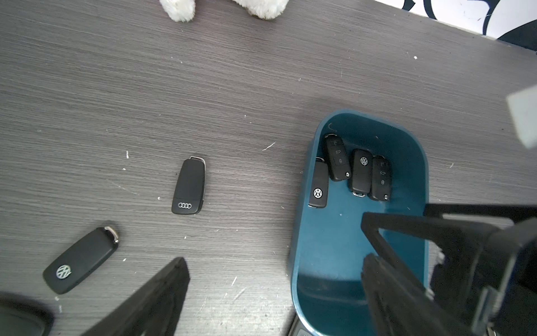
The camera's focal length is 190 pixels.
1. How much jaw opening does the black Audi-badged key near 189,186 require?
Maybe 35 mm.
2. What is the depth value of the black Volkswagen-badged key near 81,259?
The black Volkswagen-badged key near 81,259 sits about 201 mm away.
3. What is the distance between the camera and the black Audi-badged key near 189,186?
Roughly 234 mm from the viewpoint.
